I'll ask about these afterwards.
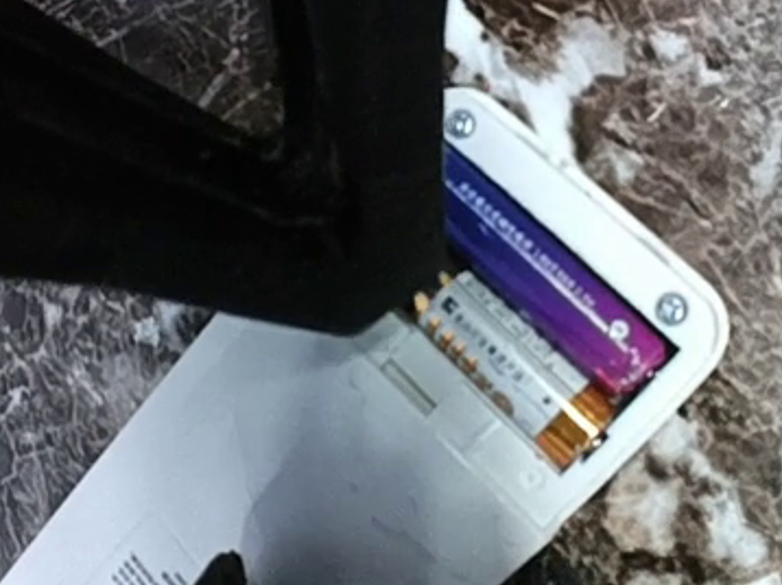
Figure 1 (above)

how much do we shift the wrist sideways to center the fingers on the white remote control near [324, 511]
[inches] 0.3 left
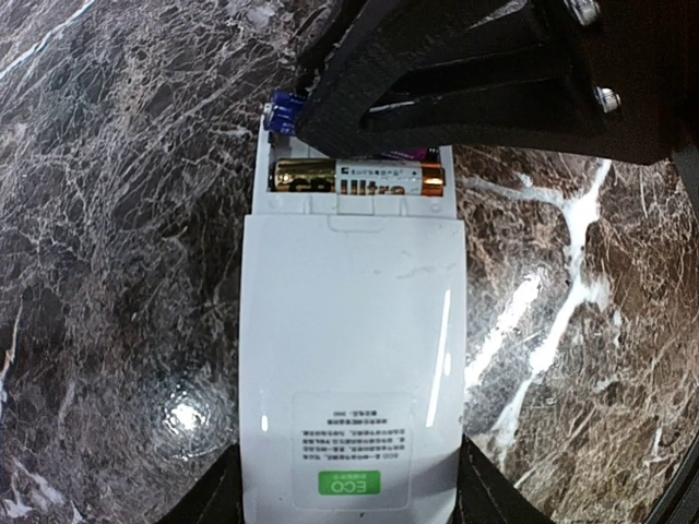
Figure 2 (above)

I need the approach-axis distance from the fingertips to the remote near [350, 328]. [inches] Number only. 0.3
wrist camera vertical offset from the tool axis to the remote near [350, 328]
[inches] 1.5 up
